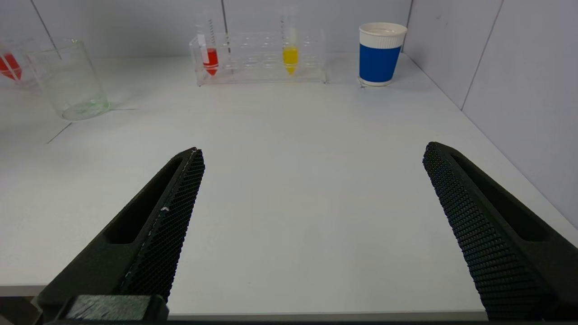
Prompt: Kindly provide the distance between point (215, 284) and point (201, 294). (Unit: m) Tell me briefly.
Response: Around 0.012 m.

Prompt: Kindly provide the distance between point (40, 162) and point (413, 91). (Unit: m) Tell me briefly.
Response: Around 0.558 m.

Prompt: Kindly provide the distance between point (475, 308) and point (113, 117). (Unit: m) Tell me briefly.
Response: Around 0.512 m.

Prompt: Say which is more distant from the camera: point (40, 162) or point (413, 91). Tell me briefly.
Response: Point (413, 91), it's more distant.

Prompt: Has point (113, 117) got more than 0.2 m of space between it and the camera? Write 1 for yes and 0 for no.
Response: 1

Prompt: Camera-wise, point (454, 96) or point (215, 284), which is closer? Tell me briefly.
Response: Looks like point (215, 284).

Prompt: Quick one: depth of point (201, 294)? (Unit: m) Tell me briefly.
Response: Approximately 0.226 m.

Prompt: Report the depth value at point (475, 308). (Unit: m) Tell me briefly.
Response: I'd estimate 0.212 m.

